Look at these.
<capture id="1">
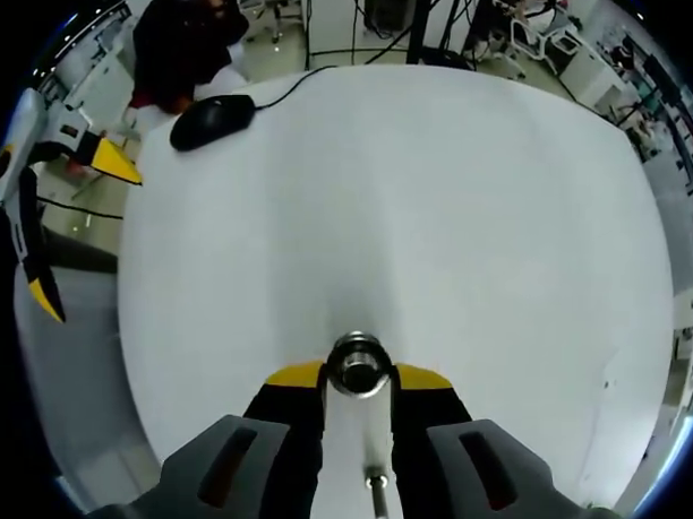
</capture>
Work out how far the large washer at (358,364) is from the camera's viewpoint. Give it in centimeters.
The large washer at (358,364) is at a depth of 10.8 cm.
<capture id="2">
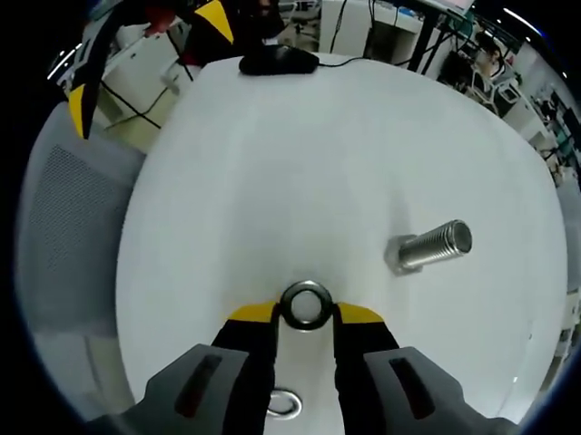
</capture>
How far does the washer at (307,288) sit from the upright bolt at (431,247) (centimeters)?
The distance separating the upright bolt at (431,247) and the washer at (307,288) is roughly 8.0 cm.
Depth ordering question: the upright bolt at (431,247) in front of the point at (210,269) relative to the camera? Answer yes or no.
Yes.
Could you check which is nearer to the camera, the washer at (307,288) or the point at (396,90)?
Between the point at (396,90) and the washer at (307,288), the nearer to the camera turns out to be the washer at (307,288).
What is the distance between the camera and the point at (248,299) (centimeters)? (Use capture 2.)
Looking through the camera, the point at (248,299) is about 12.1 cm away.
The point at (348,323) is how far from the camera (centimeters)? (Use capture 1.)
The distance from the camera to the point at (348,323) is 16.9 cm.
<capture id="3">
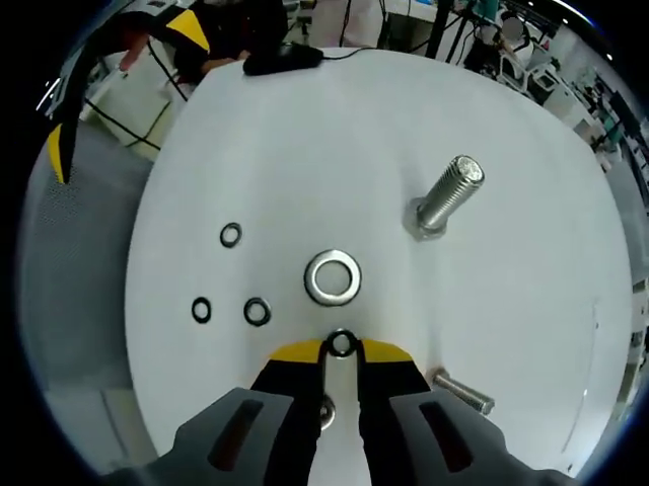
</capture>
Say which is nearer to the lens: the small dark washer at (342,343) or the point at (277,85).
Of the two, the small dark washer at (342,343) and the point at (277,85), the one nearest the camera is the small dark washer at (342,343).
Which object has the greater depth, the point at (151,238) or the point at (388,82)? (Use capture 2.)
Of the two, the point at (151,238) and the point at (388,82), the farther is the point at (388,82).
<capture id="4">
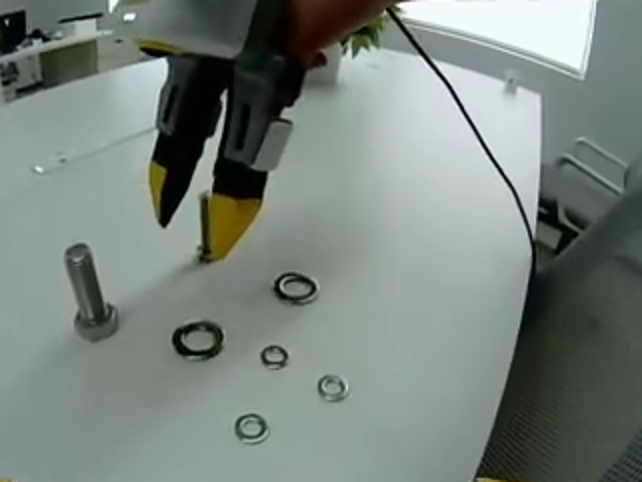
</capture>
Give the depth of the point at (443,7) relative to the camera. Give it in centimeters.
The point at (443,7) lies at roughly 234.1 cm from the camera.
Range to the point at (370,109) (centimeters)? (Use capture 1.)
Seen from the camera, the point at (370,109) lies at a depth of 21.2 cm.
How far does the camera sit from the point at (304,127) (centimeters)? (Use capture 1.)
The point at (304,127) is at a depth of 20.8 cm.
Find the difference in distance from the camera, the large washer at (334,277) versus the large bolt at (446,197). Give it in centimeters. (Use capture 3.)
The large washer at (334,277) is farther from the camera than the large bolt at (446,197) by 3.3 cm.
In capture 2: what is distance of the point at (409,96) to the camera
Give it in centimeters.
Measured from the camera, the point at (409,96) is 18.9 cm away.
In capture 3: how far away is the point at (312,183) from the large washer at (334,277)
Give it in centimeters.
From the large washer at (334,277) to the point at (312,183) it is 6.9 cm.
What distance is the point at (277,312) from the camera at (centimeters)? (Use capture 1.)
Relative to the camera, the point at (277,312) sits at a depth of 17.2 cm.
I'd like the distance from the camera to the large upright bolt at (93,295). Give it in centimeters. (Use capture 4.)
The distance between the lens and the large upright bolt at (93,295) is 24.1 cm.
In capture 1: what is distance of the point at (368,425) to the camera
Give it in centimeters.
The point at (368,425) sits 15.0 cm from the camera.
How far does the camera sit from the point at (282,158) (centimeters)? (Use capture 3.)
Along the camera's viewing axis, the point at (282,158) is 15.9 cm out.
